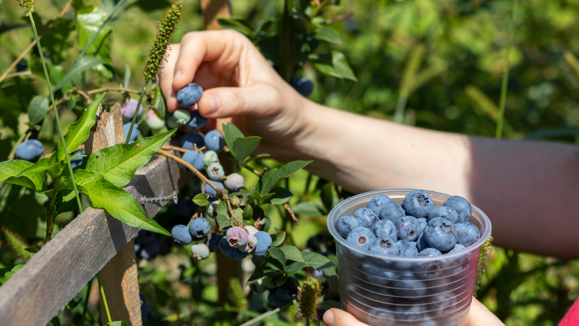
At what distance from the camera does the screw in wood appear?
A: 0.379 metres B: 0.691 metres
A
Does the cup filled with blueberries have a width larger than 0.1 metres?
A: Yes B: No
B
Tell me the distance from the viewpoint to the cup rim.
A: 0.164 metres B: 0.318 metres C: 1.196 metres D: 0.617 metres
B
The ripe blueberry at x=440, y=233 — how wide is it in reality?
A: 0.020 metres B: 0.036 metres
A
